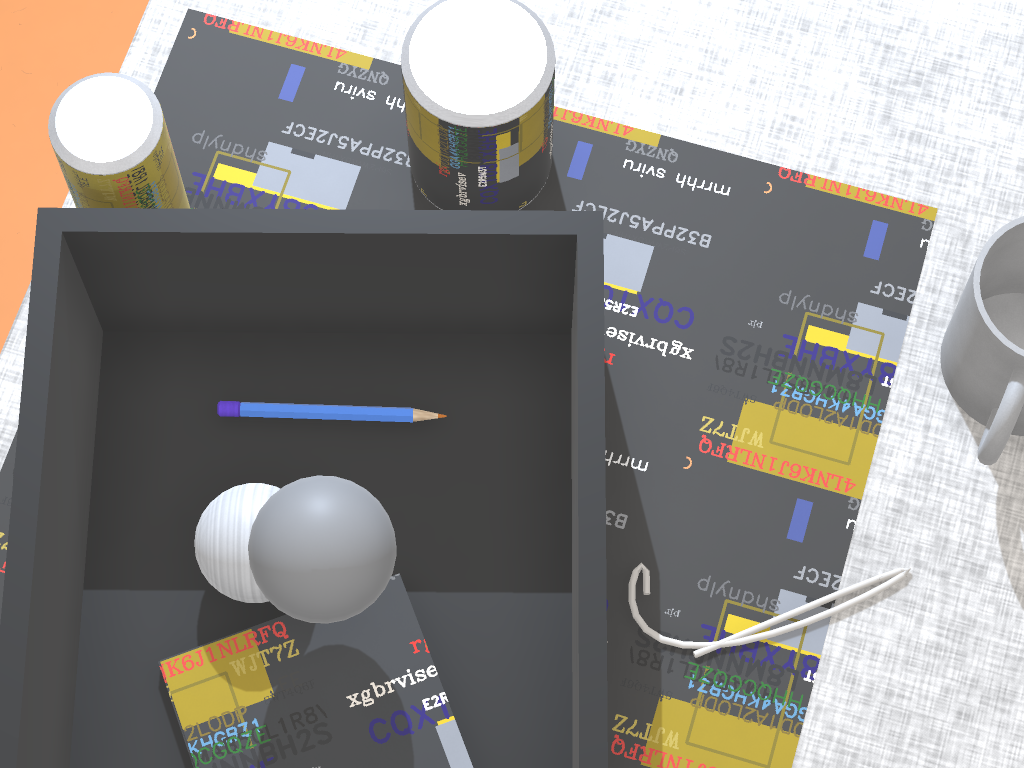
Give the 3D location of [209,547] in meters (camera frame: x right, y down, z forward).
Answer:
(-0.141, 0.076, 1.100)

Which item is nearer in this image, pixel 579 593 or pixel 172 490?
pixel 579 593

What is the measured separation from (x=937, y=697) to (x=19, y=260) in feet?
3.43

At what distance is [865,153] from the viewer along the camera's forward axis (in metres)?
1.23

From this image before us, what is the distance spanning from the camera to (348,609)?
1.05 m

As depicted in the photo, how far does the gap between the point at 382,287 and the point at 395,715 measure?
0.20m

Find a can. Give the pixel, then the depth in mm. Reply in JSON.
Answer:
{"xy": [479, 103], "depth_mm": 1119}

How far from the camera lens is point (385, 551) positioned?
1.05 metres

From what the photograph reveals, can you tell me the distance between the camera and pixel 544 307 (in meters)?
1.16

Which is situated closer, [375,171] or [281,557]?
[281,557]

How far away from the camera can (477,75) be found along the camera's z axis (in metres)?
1.12

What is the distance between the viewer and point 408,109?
1150 mm

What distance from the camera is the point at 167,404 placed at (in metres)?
1.18

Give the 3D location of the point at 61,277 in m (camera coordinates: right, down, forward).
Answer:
(-0.206, -0.049, 1.083)

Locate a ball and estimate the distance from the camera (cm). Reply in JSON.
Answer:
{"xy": [322, 549], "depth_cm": 103.8}

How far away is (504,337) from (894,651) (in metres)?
0.25

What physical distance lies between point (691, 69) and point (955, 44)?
141 mm

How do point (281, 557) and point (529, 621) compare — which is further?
point (529, 621)

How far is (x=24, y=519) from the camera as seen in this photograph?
1032mm
